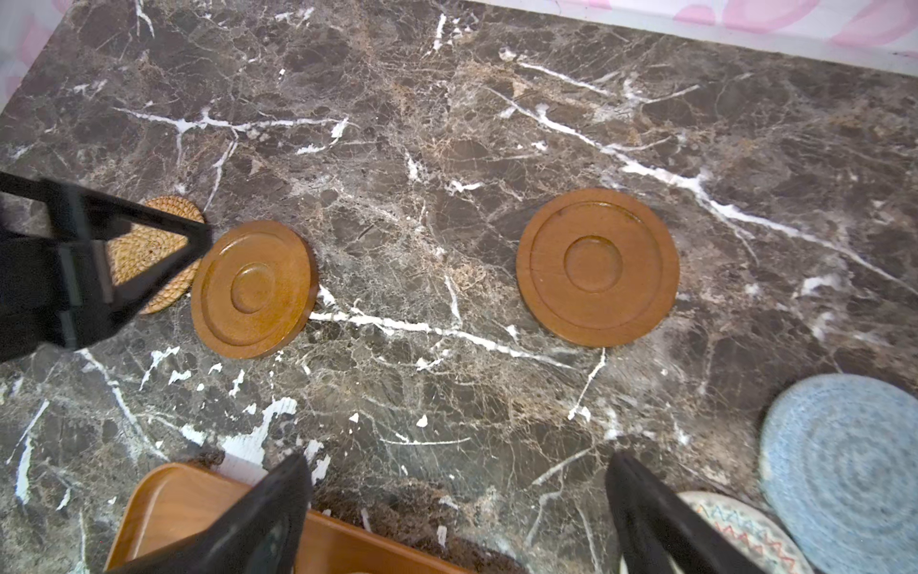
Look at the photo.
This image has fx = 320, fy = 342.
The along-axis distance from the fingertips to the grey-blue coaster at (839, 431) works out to 7 cm.
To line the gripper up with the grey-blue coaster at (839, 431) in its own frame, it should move 23 cm right and 7 cm down.
